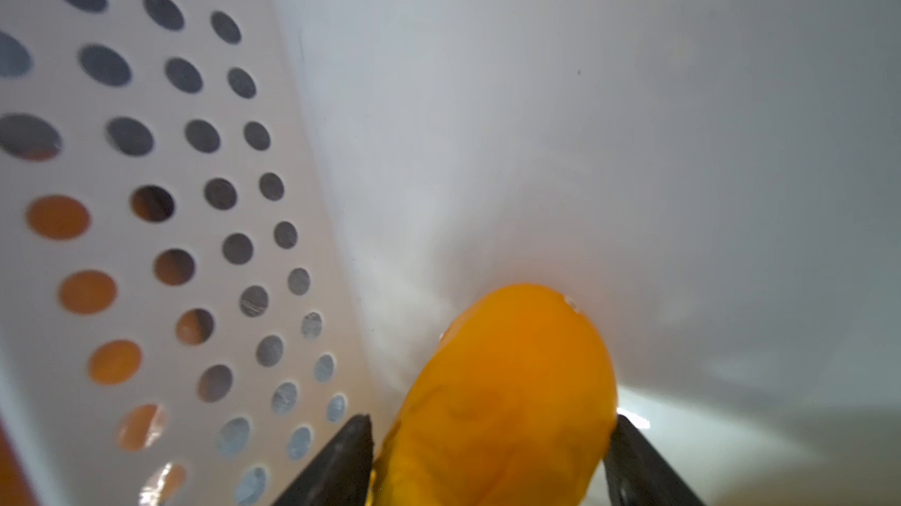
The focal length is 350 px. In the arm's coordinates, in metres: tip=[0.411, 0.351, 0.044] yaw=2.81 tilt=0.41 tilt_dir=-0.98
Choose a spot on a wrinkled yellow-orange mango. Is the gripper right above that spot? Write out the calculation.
Wrinkled yellow-orange mango: at (494, 448)
Spot straight below the gripper: (485, 440)
Error right in the picture ≈ 0.008 m
Error up in the picture ≈ 0.014 m (measured parallel to the ground, though from here the point appears below the landing spot)
Picture right, in the arm's axes = (cos(yaw), sin(yaw)) = (cos(2.81), sin(2.81)) = (-0.946, 0.326)
Picture up, in the arm's axes = (-sin(yaw), cos(yaw)) = (-0.326, -0.946)
Move = error right · picture right + error up · picture up = 0.008 · (-0.946, 0.326) + 0.014 · (-0.326, -0.946) = (-0.012, -0.011) m
Target = tip + move = (0.411, 0.351) + (-0.012, -0.011) = (0.399, 0.340) m
Length of the move = √((-0.012)² + (-0.011)²) = 0.016 m
Lined up (within 0.02 m)? 0.016 < 0.02, so yes
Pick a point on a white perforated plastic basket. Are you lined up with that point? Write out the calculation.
White perforated plastic basket: at (132, 63)
Spot straight below the gripper: (485, 440)
Error right in the picture ≈ -0.076 m
Error up in the picture ≈ 0.088 m
Picture right, in the arm's axes = (cos(yaw), sin(yaw)) = (cos(2.81), sin(2.81)) = (-0.946, 0.326)
Picture up, in the arm's axes = (-sin(yaw), cos(yaw)) = (-0.326, -0.946)
Move = error right · picture right + error up · picture up = -0.076 · (-0.946, 0.326) + 0.088 · (-0.326, -0.946) = (0.043, -0.108) m
Target = tip + move = (0.411, 0.351) + (0.043, -0.108) = (0.454, 0.243) m
Length of the move = √(0.043² + (-0.108)²) = 0.116 m
Lined up (within 0.02 m)? 0.116 ≥ 0.02, so no
